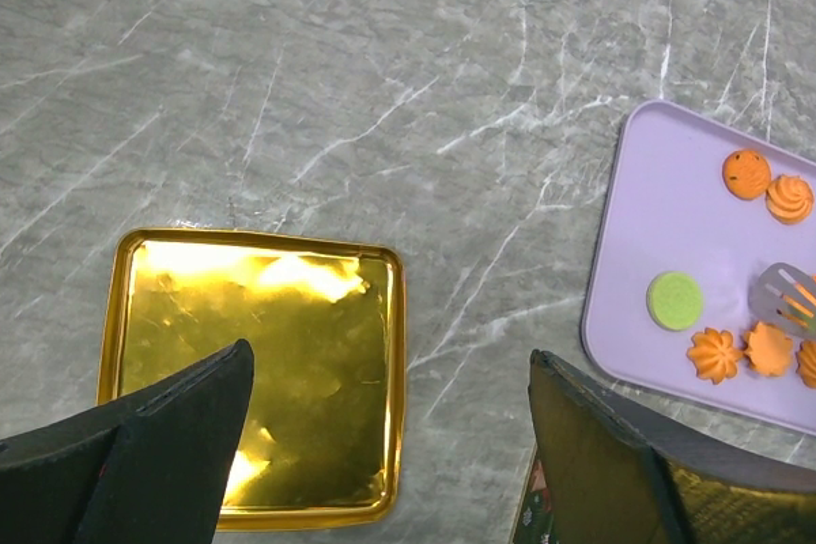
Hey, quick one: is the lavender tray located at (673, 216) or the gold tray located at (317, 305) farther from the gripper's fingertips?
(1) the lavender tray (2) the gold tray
(1) the lavender tray
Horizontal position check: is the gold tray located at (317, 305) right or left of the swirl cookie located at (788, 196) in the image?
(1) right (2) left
(2) left
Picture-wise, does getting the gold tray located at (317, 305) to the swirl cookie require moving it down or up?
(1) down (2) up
(2) up
